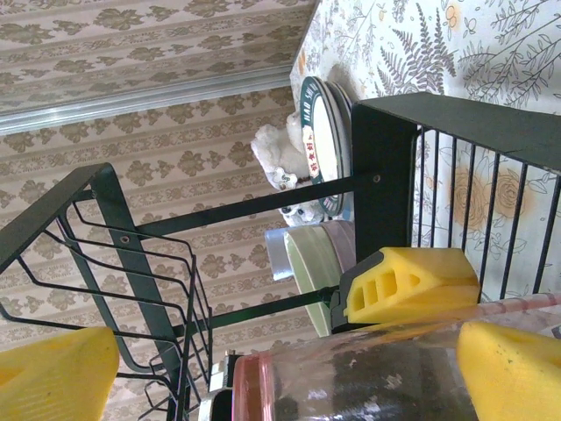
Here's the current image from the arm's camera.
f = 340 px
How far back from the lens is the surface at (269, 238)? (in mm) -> The camera is separated from the surface at (269, 238) by 539 mm.
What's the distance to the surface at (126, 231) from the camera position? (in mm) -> In this image, the depth of the surface at (126, 231) is roughly 239 mm.
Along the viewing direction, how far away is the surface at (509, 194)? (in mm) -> The z-distance from the camera to the surface at (509, 194) is 202 mm.
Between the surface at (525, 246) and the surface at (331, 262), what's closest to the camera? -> Out of the surface at (525, 246) and the surface at (331, 262), closest to the camera is the surface at (525, 246).
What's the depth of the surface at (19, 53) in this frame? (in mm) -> The picture puts the surface at (19, 53) at a depth of 552 mm.
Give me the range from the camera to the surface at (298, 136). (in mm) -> Relative to the camera, the surface at (298, 136) sits at a depth of 687 mm.
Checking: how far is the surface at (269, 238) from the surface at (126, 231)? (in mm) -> From the surface at (269, 238) to the surface at (126, 231) it is 314 mm.
